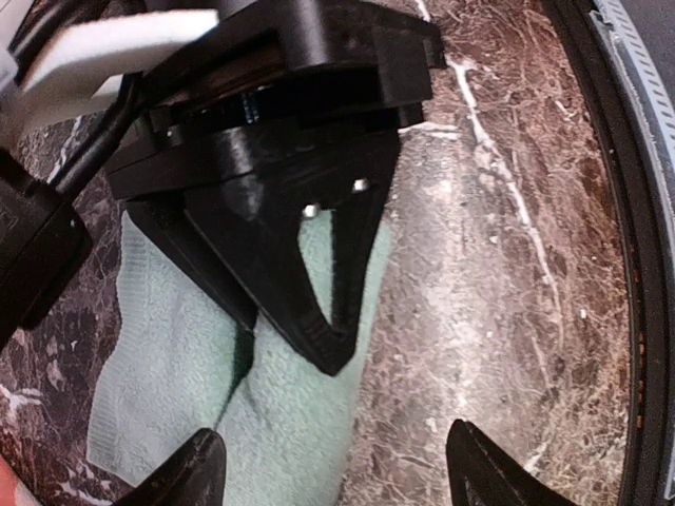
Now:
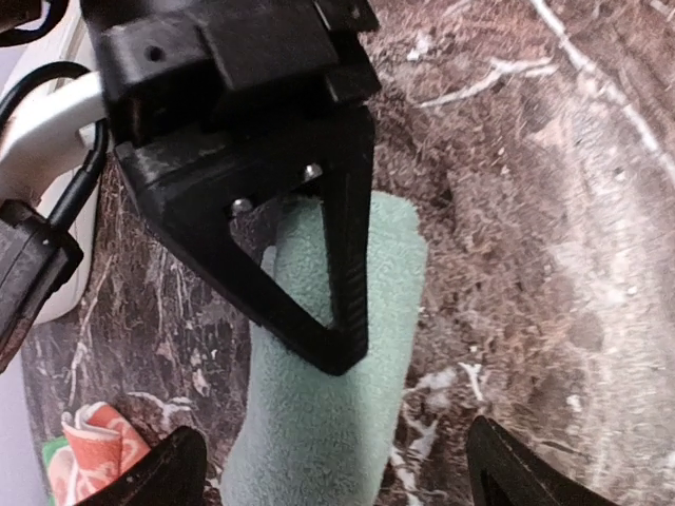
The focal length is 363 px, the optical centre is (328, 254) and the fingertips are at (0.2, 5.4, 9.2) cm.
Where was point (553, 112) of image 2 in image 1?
[447, 173]
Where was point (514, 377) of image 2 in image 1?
[379, 398]
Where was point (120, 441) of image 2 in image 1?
out of view
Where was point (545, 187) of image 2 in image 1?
[427, 236]
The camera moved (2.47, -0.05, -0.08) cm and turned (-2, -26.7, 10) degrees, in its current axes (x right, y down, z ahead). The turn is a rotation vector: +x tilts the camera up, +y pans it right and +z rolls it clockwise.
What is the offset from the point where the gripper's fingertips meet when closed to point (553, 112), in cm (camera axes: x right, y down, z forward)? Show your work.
Same point in image 1: (447, 173)
Lens distortion: too large to triangulate
Depth ≈ 13.1 cm
Right of the camera ≈ 10.0 cm
Down from the camera ≈ -6.3 cm
From the fingertips = (right, down, depth) - fingertips = (10.0, -6.3, 13.1) - (0.2, 5.4, 9.2) = (9.8, -11.7, 3.9) cm
Between the fingers? no
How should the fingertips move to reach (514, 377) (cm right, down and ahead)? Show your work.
Same point in image 1: (379, 398)
Lens distortion: too large to triangulate
Depth ≈ 12.8 cm
Right of the camera ≈ 7.5 cm
Down from the camera ≈ 5.0 cm
From the fingertips = (right, down, depth) - fingertips = (7.5, 5.0, 12.8) - (0.2, 5.4, 9.2) = (7.3, -0.4, 3.6) cm
Between the fingers? no
